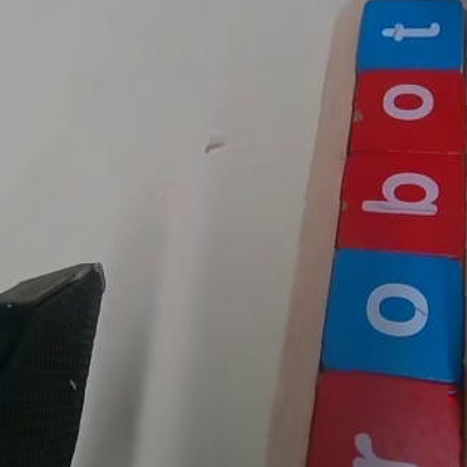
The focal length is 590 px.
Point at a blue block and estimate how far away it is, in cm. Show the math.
Position in the image: (397, 305)
Edges: (327, 306), (463, 321)
Size in pixels = √((463 − 327)² + (321 − 306)²) = 137 px
Physical size ≈ 2.9 cm
Depth = focal length × physical size ÷ size in pixels = 590 × 2.9 ÷ 137 = 12.5 cm
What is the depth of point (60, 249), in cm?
16.4
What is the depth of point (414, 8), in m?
0.18
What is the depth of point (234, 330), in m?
0.14
